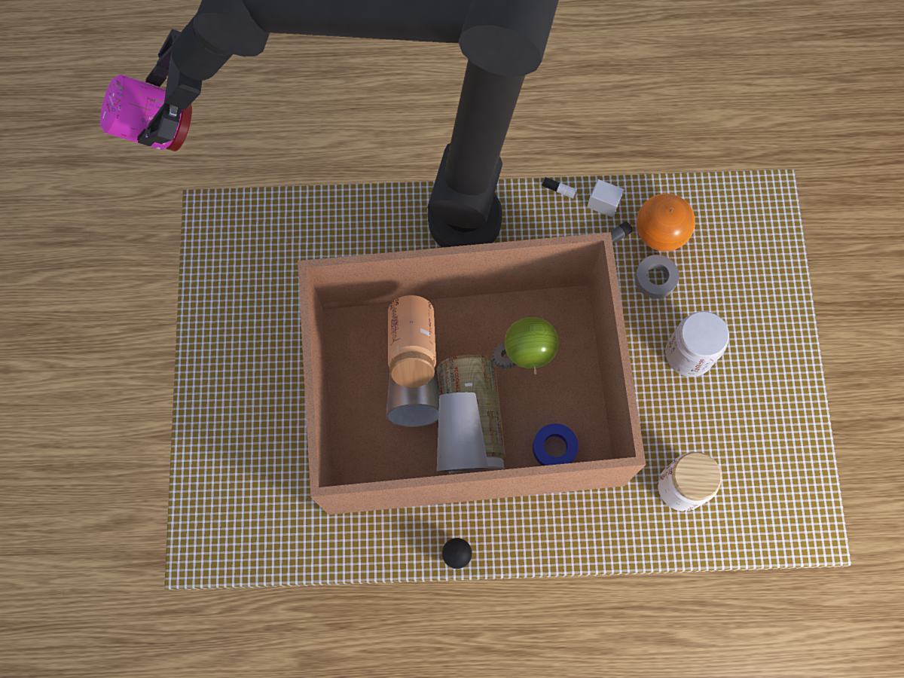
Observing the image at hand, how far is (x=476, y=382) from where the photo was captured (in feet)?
4.393

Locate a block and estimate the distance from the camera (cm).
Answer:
[605,198], 145.7 cm

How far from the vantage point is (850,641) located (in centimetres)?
215.6

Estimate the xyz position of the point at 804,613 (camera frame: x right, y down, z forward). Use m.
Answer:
(0.751, 0.584, 2.173)

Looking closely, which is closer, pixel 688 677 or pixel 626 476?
pixel 626 476

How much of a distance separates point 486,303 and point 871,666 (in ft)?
4.288

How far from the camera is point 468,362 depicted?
1.345 m

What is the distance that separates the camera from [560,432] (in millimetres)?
1379

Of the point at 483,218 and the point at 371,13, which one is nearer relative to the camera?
the point at 371,13

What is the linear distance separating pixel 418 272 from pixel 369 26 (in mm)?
381

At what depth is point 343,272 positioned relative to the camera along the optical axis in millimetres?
1320

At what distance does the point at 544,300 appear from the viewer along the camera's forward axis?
1454mm

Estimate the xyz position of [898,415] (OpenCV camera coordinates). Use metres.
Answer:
(1.004, 0.172, 2.296)

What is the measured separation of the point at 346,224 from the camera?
149.2 centimetres

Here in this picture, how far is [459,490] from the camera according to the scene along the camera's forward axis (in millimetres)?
1270

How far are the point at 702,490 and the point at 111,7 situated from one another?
2070 mm

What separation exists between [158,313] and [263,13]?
138.4 centimetres

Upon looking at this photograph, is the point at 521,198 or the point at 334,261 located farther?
the point at 521,198
